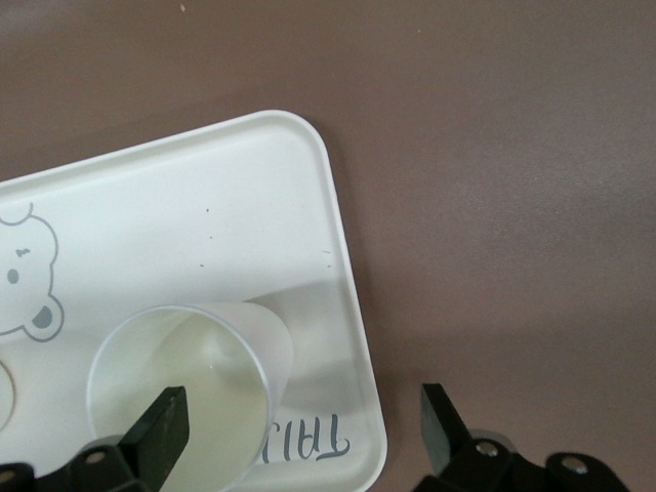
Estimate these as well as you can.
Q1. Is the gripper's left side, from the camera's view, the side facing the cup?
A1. yes

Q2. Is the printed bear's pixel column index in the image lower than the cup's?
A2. yes

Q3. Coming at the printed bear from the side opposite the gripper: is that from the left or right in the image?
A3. left

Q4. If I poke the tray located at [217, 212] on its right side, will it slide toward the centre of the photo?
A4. no

